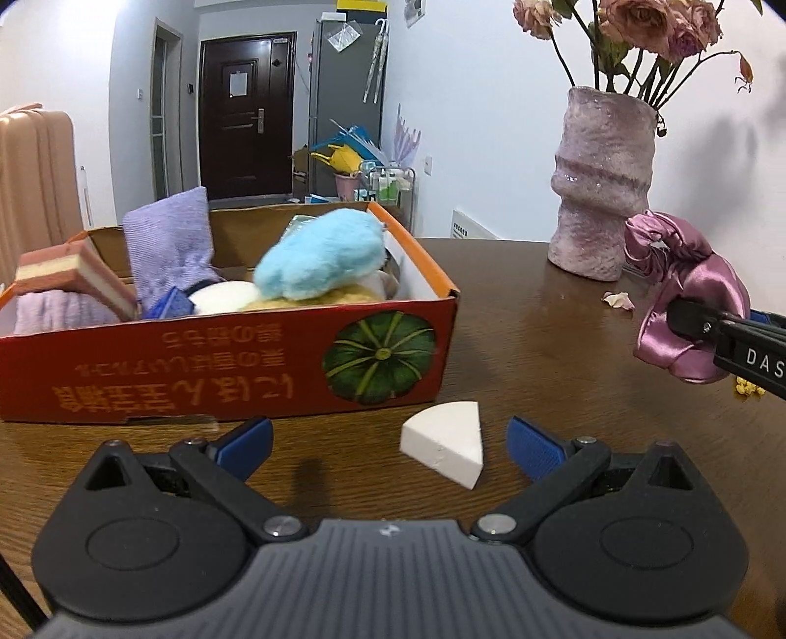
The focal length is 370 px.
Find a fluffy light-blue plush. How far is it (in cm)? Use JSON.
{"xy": [337, 249], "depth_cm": 18.5}
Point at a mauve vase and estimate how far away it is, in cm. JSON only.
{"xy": [602, 178], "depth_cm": 34.9}
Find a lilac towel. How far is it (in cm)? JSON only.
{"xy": [167, 234], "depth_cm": 27.5}
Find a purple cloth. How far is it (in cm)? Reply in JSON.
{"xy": [686, 265], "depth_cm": 15.4}
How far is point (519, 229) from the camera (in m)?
0.96
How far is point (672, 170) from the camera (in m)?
0.43
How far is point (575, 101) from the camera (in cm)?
34.3
